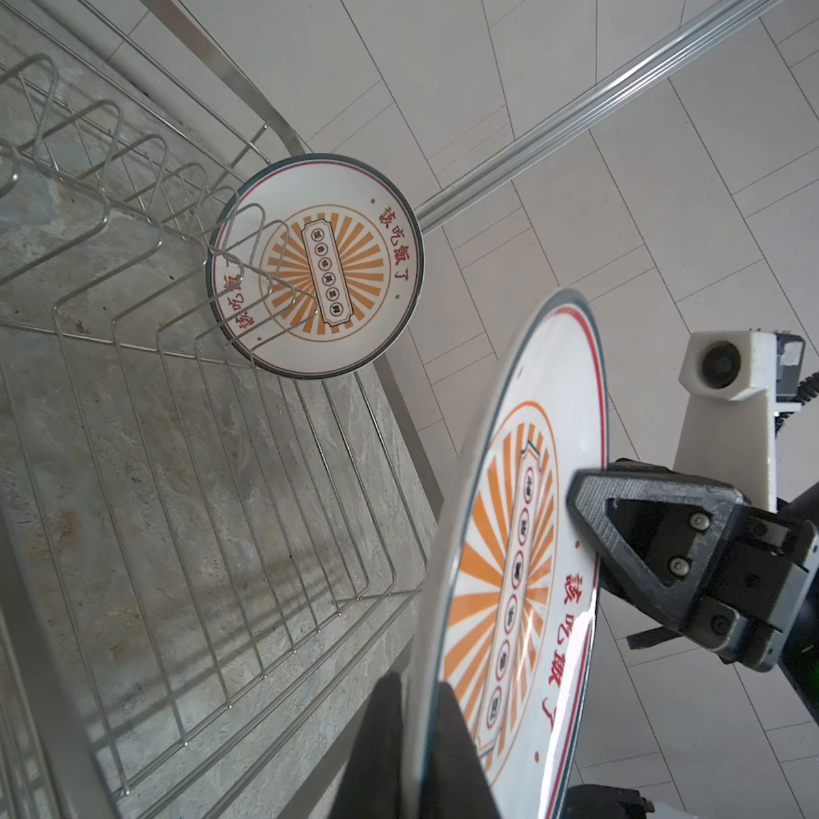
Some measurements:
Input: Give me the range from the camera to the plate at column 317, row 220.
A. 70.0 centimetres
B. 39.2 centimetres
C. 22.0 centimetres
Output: B. 39.2 centimetres
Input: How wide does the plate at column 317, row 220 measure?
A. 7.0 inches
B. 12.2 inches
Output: A. 7.0 inches
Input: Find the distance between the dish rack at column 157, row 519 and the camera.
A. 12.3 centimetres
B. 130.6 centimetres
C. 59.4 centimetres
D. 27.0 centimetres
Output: D. 27.0 centimetres
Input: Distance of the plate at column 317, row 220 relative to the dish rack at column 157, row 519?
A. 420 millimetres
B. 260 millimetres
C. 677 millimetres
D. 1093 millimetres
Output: B. 260 millimetres
